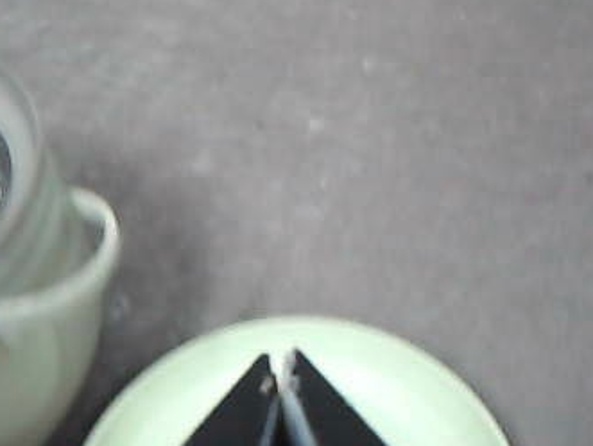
Does the camera see the spot at pixel (196, 400) at a greater distance than the spot at pixel (246, 120)? Return a boolean.
Answer: False
Does the camera see the spot at pixel (147, 355) at a greater distance than the spot at pixel (525, 149)? Return a boolean.
Answer: False
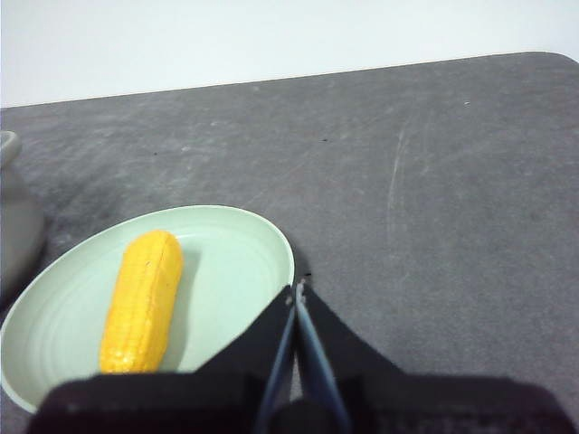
Does the camera see the spot at pixel (345, 45) at a greater distance than the spot at pixel (14, 155)? Return a boolean.
Answer: True
Does the camera see the spot at pixel (479, 303) at a greater distance than the spot at pixel (447, 243)? Return a boolean.
Answer: False
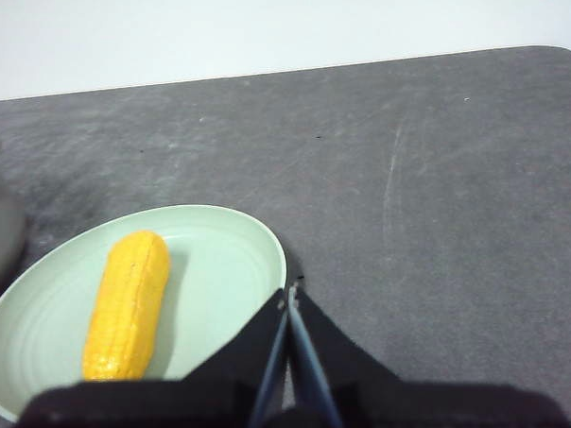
Does the camera see the spot at pixel (344, 96) at a greater distance than the spot at pixel (86, 11)? Return a boolean.
Answer: False
Does the camera see the spot at pixel (23, 62) at a greater distance than the spot at pixel (279, 212)? Return a boolean.
Answer: True
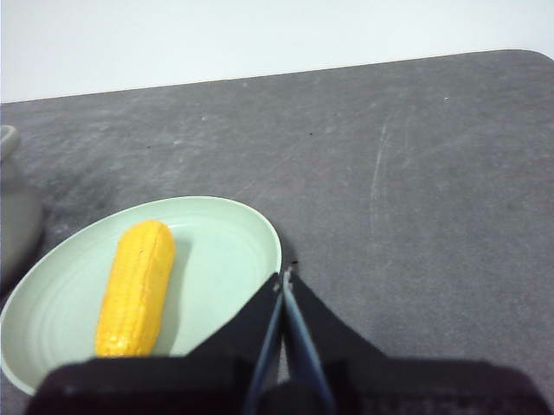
Does the camera see the spot at pixel (286, 235) at a greater distance than the spot at pixel (332, 124)? Return a boolean.
Answer: False
Does the camera see the spot at pixel (22, 358) at a greater distance than the spot at pixel (508, 217)? Return a boolean.
Answer: False
